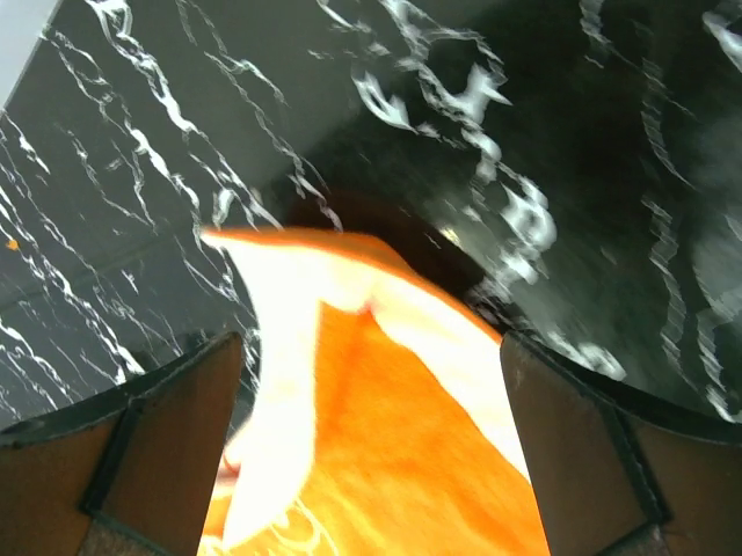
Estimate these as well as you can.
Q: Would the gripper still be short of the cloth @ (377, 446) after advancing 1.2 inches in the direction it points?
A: no
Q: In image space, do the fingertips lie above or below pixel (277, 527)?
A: above
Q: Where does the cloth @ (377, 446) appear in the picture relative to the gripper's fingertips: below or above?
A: below
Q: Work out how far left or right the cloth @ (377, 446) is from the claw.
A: 0.1 inches right
